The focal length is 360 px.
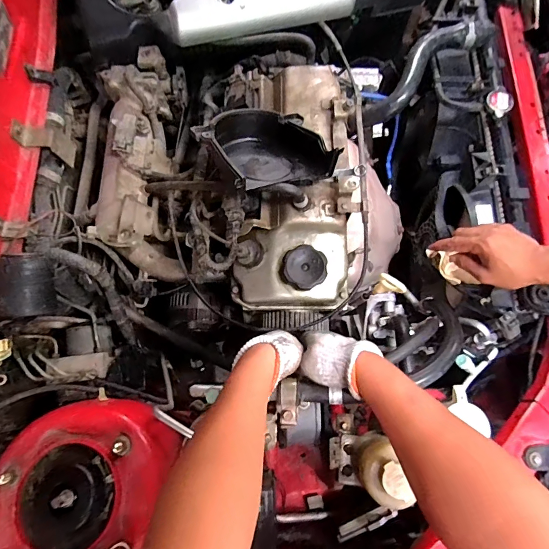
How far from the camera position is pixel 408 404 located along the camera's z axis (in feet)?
1.23

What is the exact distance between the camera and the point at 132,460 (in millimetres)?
404

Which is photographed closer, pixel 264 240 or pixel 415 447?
pixel 415 447

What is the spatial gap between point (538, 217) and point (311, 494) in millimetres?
584

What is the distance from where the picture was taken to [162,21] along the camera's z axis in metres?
0.57

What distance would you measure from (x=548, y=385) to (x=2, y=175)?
846 millimetres

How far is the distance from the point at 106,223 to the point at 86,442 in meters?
0.30

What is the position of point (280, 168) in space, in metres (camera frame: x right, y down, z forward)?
(0.008, -0.154, 0.527)

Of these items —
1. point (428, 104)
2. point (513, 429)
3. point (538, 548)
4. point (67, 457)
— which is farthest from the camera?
point (428, 104)

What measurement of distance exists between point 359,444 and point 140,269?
0.48m

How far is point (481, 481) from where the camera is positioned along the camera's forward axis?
0.981 feet

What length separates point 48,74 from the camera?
0.59 m

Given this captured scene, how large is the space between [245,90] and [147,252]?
12.81 inches

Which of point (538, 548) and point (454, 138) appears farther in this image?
point (454, 138)

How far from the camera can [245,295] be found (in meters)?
0.57

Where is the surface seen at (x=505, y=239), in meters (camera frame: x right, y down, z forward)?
(0.342, -0.052, 0.536)

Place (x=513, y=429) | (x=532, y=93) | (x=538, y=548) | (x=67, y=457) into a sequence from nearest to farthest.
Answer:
1. (x=538, y=548)
2. (x=67, y=457)
3. (x=513, y=429)
4. (x=532, y=93)

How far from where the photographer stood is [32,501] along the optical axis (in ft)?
1.29

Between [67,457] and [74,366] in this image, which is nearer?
[67,457]

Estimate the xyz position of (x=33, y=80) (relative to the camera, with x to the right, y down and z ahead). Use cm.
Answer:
(-38.5, -30.9, 57.9)

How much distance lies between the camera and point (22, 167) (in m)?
0.55

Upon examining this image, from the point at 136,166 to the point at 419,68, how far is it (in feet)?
1.77

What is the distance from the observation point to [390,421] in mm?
382
